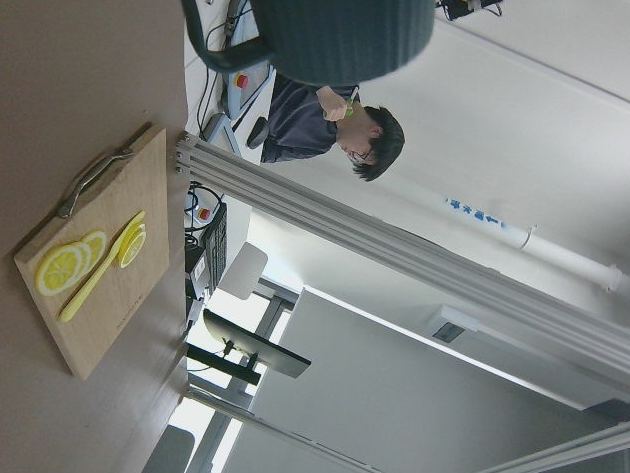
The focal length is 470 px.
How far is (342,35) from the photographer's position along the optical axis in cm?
17.4

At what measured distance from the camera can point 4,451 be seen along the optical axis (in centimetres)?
58.3

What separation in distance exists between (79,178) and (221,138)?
2.092ft

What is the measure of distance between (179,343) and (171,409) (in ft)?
1.391

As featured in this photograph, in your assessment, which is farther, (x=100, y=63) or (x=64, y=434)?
(x=64, y=434)

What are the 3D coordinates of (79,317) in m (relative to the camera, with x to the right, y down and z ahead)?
(-0.299, 0.103, 0.590)

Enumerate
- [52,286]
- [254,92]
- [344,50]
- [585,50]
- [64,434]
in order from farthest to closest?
1. [585,50]
2. [254,92]
3. [64,434]
4. [52,286]
5. [344,50]

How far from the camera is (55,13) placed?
14.40 inches

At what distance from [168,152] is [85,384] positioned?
403 millimetres

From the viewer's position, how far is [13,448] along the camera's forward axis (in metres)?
0.602

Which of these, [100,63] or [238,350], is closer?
[100,63]

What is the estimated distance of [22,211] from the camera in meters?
0.430

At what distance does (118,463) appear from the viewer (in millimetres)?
1157

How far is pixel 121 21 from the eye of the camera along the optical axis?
1.466 ft

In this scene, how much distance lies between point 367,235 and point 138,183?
12.31 inches

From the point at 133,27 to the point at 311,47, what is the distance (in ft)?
1.205

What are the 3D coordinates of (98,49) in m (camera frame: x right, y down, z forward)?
(-0.201, -0.173, 0.433)

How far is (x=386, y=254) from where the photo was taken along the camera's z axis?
66.8cm

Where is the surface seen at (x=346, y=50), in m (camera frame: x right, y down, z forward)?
(0.012, -0.071, 0.179)

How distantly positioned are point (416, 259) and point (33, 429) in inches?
22.92

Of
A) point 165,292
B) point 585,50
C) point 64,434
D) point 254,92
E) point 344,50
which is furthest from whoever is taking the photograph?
point 585,50

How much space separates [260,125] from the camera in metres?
1.442

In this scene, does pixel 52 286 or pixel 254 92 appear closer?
pixel 52 286
